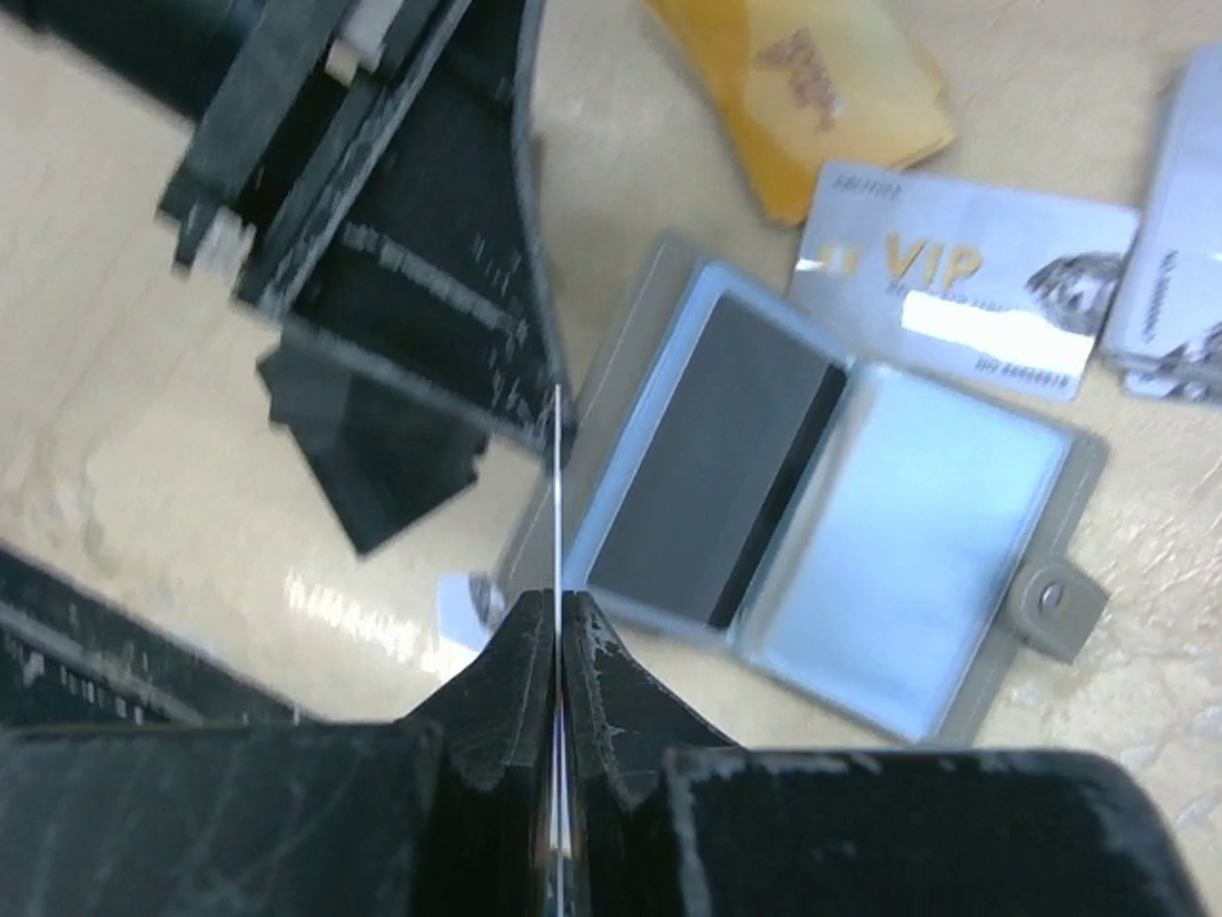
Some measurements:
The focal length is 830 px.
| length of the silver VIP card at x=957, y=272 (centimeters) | 8.6 |
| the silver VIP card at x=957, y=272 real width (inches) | 2.1 |
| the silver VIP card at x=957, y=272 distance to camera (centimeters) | 24.0 |
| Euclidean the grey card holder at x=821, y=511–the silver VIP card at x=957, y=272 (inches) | 3.1 |
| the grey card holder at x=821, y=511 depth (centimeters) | 24.7 |
